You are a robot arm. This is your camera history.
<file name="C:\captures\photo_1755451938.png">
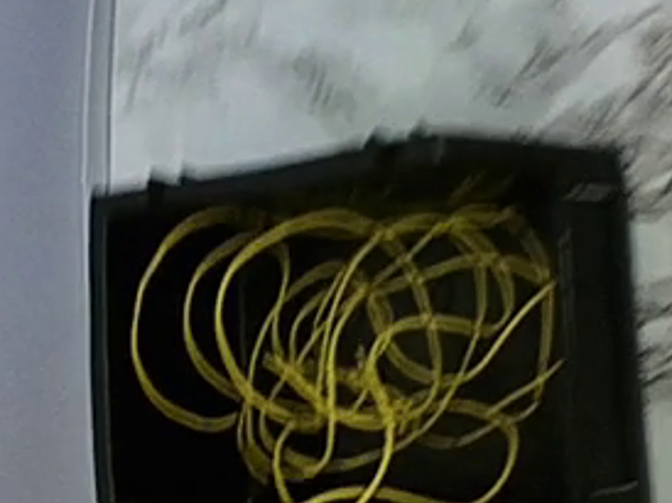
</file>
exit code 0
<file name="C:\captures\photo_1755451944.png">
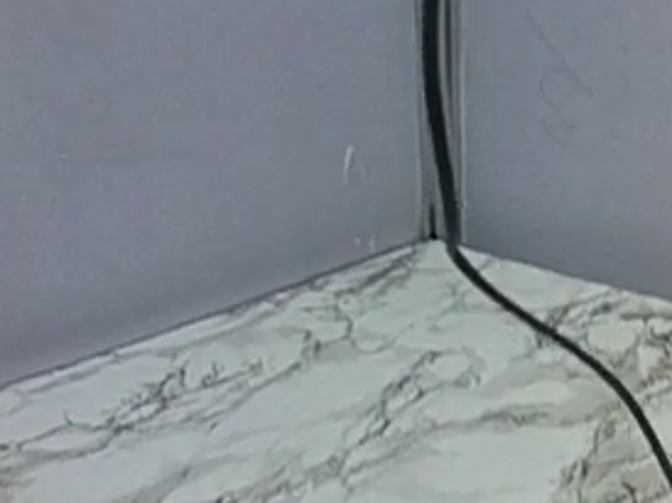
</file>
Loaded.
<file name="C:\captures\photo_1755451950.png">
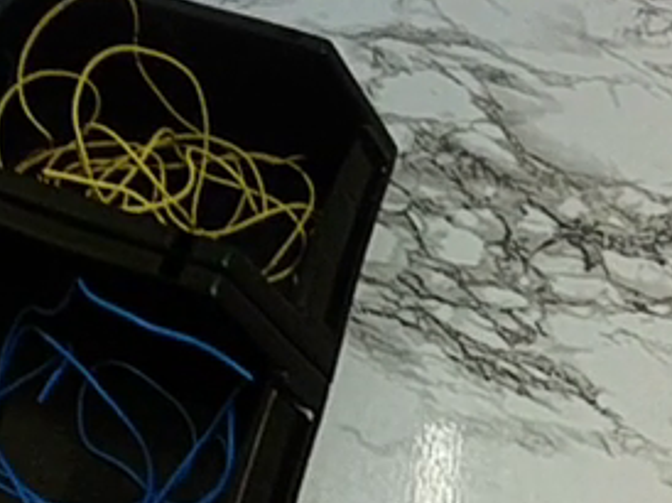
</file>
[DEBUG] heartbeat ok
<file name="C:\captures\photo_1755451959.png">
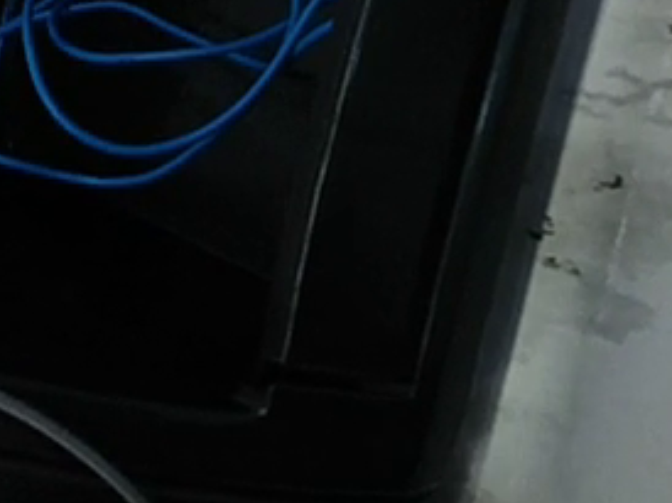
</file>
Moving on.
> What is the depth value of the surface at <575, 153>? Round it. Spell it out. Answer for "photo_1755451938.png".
Nine inches.
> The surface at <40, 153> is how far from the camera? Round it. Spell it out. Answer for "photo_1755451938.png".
Eighteen inches.
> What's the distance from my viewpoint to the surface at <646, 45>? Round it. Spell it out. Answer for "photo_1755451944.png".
Twenty-five inches.
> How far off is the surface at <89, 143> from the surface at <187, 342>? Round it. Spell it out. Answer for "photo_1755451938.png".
Eight inches.
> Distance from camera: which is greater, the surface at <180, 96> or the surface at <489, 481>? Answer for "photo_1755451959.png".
The surface at <180, 96>.
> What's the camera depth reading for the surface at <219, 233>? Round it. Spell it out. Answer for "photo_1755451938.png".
Eleven inches.
